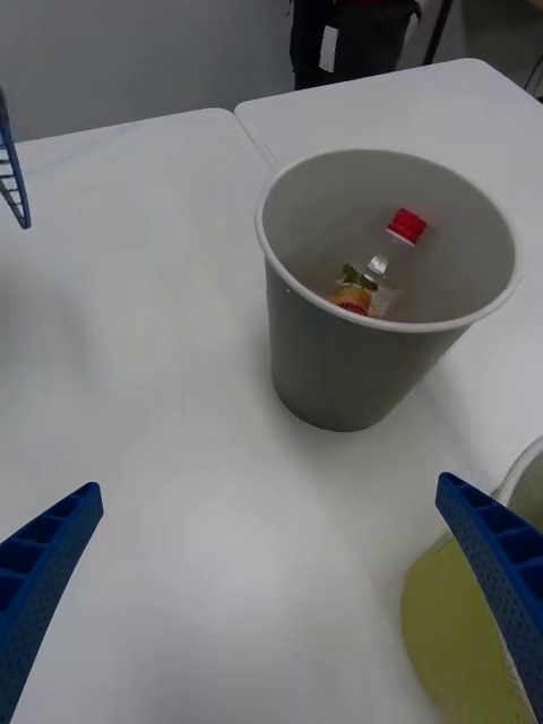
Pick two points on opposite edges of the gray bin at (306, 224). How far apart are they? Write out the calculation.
True span ≈ 19.4 cm
Edge pixels: (273, 181), (439, 357)
Apparent span = √((439 - 273)² + (357 - 181)²) = 242 px
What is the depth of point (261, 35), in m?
1.407
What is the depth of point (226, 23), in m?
1.341
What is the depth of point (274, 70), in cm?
151.9
